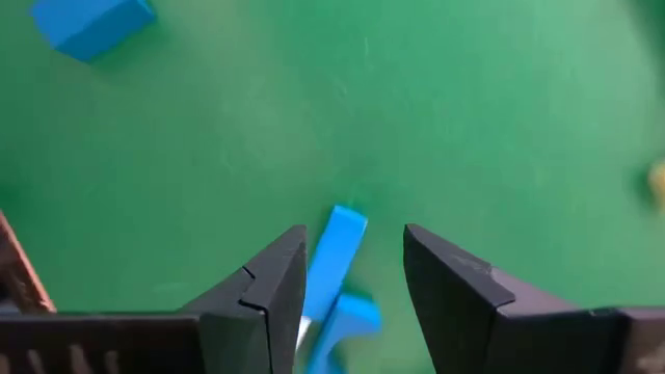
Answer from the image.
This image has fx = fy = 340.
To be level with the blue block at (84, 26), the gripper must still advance 130 millimeters.
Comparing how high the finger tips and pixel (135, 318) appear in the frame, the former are higher.
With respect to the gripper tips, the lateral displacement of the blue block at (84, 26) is 161 millimeters left.
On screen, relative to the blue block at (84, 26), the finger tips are lower.
